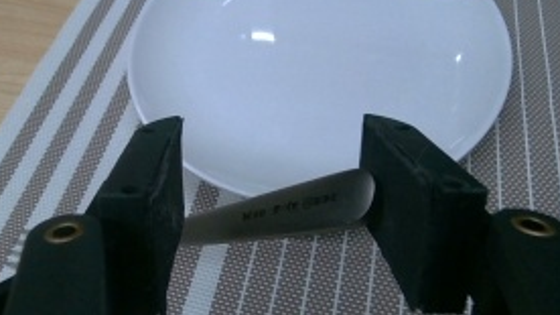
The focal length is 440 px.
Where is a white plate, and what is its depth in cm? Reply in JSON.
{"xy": [321, 23], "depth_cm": 26.5}
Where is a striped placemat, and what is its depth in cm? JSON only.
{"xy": [276, 299], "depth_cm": 18.5}
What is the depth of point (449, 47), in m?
0.242
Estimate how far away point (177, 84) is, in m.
0.247
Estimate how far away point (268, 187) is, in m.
0.198
